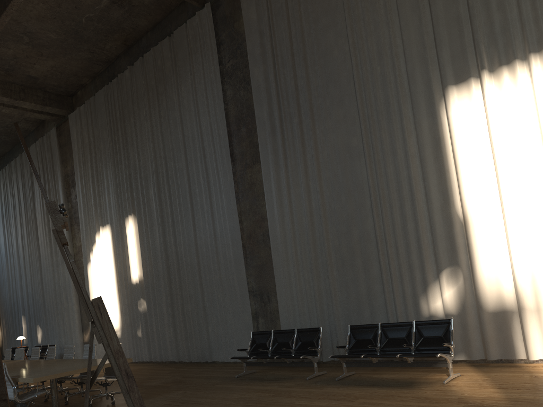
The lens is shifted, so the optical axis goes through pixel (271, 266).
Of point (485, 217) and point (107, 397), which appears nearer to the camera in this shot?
point (485, 217)

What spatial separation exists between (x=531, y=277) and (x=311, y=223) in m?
4.08

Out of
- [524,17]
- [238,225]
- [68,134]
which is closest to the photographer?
[524,17]

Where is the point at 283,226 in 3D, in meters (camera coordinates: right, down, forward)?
(0.26, -0.85, 9.90)

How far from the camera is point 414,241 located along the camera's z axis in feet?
26.1

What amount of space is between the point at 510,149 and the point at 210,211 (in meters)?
6.75

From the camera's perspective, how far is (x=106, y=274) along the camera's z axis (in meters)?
14.9

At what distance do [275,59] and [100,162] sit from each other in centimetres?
762

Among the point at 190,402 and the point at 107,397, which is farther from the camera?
the point at 107,397

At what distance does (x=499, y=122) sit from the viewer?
7007 millimetres

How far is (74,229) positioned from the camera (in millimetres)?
16678

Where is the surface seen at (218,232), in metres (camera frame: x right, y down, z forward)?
(-1.27, -0.81, 11.26)

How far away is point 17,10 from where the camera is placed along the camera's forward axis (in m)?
11.6

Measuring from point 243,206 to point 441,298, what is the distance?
5.08m

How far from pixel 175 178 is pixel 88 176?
4.84 m

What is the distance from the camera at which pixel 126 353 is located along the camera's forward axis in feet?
47.1

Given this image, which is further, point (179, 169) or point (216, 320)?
point (179, 169)

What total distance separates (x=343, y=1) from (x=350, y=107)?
6.60 feet

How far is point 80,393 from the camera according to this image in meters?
8.86

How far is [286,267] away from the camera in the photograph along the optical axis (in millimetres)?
9854

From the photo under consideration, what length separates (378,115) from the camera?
8.27m

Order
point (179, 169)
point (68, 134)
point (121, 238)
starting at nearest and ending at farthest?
point (179, 169) → point (121, 238) → point (68, 134)

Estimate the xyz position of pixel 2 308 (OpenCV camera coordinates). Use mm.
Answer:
(-12330, 1915, 21393)
